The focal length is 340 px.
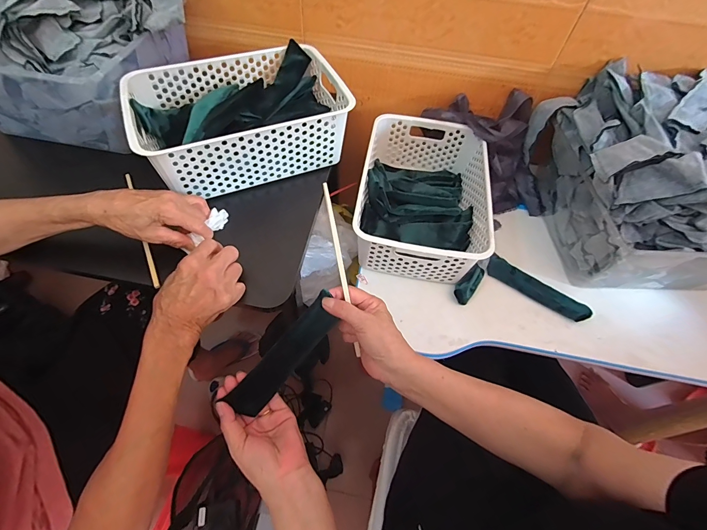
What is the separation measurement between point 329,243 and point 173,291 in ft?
0.85

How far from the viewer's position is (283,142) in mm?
482

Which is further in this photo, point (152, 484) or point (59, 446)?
point (59, 446)

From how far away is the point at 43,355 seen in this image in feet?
1.69

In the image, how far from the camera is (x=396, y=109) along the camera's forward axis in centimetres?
70.9

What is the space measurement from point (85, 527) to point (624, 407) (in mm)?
1504

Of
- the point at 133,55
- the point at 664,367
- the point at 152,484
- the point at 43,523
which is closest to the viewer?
the point at 152,484

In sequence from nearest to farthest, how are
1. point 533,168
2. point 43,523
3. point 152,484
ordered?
point 152,484, point 43,523, point 533,168

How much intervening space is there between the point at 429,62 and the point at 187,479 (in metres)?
0.95

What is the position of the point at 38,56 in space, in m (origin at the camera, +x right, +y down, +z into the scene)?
(-0.467, -0.310, 0.478)

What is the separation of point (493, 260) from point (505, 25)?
0.40m

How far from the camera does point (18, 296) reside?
993mm

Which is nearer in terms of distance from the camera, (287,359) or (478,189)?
(287,359)

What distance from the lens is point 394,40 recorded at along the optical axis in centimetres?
60.8

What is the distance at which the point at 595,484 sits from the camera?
353 millimetres

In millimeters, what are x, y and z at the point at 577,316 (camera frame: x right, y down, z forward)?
(374, 85, 581)

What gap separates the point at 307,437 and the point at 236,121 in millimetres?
898

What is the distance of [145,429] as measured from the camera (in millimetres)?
351

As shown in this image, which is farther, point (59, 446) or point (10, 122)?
point (10, 122)

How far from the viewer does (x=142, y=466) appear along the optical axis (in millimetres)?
342

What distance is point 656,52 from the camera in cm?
58.6

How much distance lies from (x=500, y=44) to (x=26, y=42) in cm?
75.1

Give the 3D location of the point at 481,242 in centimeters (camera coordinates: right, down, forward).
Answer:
(19.9, -3.6, 53.1)
